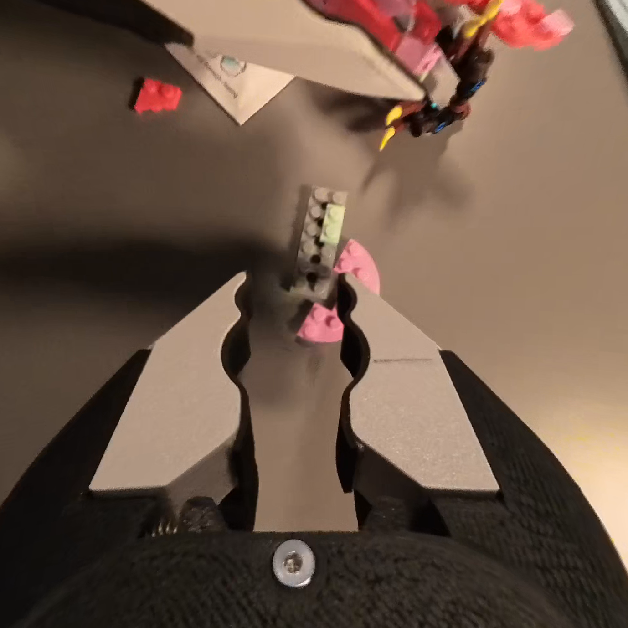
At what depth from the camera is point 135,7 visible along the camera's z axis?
0.086 meters

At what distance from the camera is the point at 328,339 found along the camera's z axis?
0.155 metres

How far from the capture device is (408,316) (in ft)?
0.537

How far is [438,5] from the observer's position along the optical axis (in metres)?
0.132

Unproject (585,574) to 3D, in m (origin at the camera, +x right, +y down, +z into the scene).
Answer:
(0.039, 0.037, 0.055)

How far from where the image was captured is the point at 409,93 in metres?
0.104

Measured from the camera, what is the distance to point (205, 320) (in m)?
0.105

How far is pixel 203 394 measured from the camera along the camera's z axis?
81mm

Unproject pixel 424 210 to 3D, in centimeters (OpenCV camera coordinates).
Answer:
(4.9, -4.7, 16.7)

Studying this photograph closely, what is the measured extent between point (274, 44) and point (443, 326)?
12.3 centimetres

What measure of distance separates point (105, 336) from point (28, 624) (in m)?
0.125

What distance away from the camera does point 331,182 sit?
16.5 cm

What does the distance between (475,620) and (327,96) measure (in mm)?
183

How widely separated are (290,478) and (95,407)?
0.327ft

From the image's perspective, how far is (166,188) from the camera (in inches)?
6.27

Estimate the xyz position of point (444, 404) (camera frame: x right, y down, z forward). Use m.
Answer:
(0.028, 0.019, 0.081)
